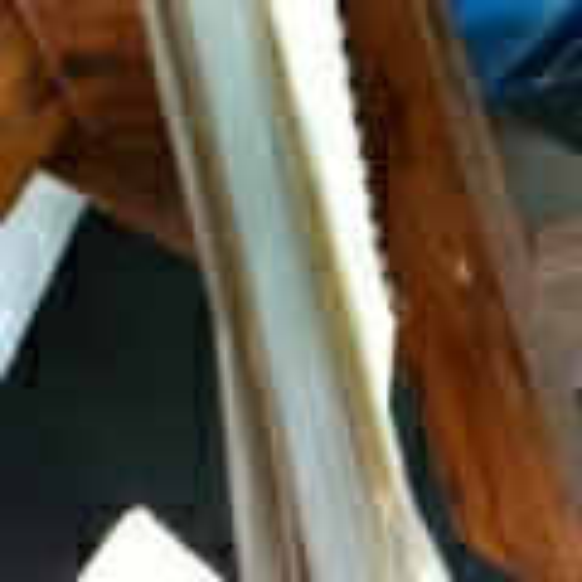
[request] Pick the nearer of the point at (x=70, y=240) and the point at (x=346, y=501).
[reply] The point at (x=346, y=501) is closer to the camera.
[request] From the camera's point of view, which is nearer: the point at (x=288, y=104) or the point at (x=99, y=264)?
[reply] Going with the point at (x=288, y=104).
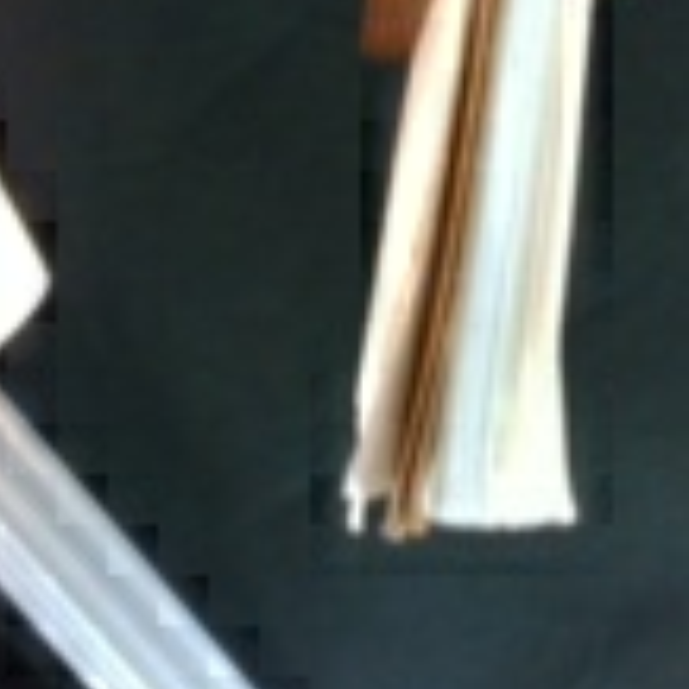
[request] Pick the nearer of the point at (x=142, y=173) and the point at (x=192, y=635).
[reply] The point at (x=192, y=635) is closer to the camera.
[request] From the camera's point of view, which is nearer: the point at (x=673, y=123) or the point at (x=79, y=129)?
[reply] Going with the point at (x=673, y=123).
